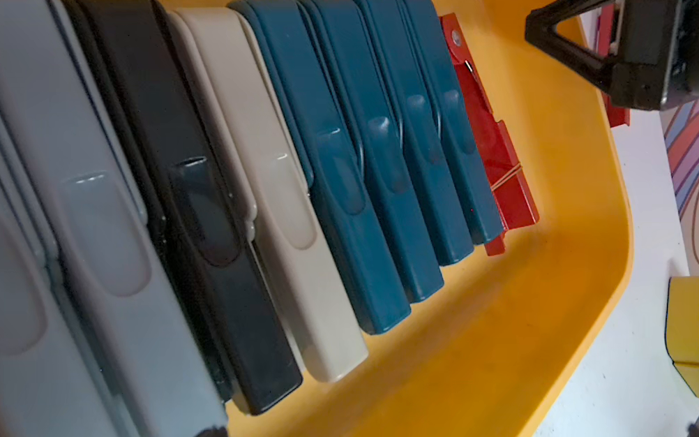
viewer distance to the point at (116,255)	15.6 centimetres.
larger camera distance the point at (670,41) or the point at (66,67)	The point at (670,41).
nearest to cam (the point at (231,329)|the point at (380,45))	The point at (231,329).
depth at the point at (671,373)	48.8 centimetres.
